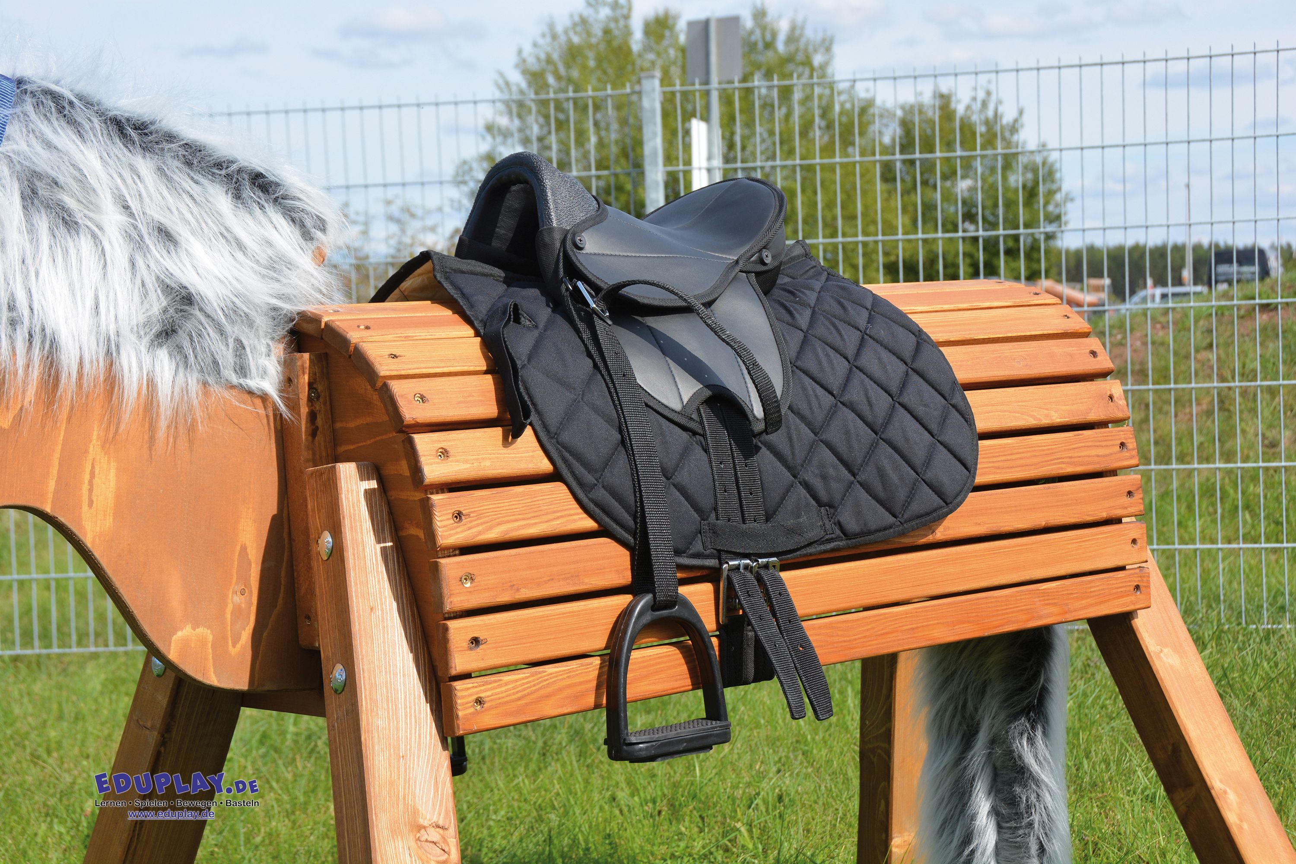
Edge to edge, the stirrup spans 0.1 m.
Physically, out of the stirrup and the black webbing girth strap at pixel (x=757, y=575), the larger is the black webbing girth strap.
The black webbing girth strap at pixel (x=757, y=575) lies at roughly 1.4 m from the camera.
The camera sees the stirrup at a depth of 1.3 m.
